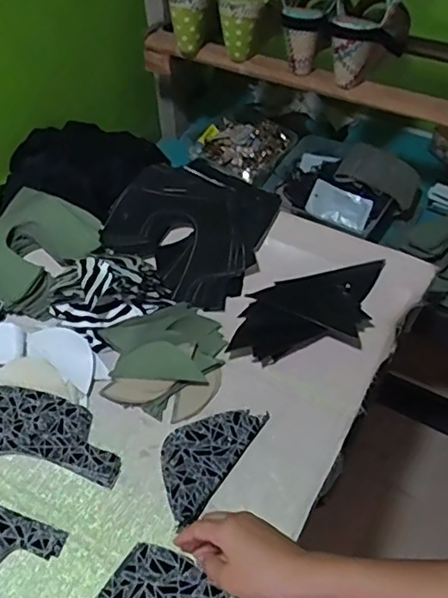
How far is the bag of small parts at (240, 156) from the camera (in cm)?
104.6
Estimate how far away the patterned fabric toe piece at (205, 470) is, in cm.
61.8
